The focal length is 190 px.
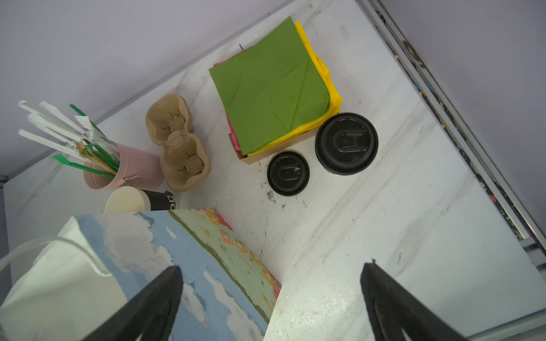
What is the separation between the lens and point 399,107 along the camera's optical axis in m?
0.383

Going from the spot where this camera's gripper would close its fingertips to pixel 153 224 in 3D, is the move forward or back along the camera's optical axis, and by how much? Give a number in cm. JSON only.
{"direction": "forward", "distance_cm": 15.0}

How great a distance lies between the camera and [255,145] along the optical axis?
0.383 metres

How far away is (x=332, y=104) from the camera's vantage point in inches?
13.72

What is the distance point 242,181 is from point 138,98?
395 millimetres

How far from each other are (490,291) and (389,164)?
9.44 inches

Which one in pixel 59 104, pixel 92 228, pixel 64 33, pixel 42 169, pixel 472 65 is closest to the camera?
pixel 92 228

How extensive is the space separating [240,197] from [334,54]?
1.196ft

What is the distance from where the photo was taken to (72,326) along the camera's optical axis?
20.5cm

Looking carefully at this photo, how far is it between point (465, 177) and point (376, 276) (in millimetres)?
400

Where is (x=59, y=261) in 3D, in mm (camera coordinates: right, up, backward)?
(-213, -92, -194)

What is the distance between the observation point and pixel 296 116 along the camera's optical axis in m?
0.376

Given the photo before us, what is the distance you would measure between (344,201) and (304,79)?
0.783ft

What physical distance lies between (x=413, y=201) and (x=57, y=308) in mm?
519

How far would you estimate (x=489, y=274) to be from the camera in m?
0.314

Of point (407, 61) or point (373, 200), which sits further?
point (407, 61)

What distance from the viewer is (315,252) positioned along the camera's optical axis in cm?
37.4

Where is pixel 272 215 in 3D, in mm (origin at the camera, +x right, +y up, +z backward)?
(6, -99, -403)

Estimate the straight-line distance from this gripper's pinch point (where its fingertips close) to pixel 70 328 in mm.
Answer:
261

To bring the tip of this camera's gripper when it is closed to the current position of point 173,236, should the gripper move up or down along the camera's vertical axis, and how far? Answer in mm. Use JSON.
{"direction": "down", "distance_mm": 37}

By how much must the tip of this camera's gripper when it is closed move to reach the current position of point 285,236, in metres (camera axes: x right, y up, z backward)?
(0.034, -0.085, -0.297)

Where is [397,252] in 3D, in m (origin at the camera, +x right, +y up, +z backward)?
(0.231, -0.148, -0.346)

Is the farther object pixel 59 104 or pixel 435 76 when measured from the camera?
pixel 59 104

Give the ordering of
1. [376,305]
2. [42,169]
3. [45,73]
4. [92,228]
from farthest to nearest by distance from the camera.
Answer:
[42,169], [45,73], [92,228], [376,305]

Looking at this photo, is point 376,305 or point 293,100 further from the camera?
point 293,100

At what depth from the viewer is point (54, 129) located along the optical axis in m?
0.327

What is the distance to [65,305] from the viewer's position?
211 millimetres
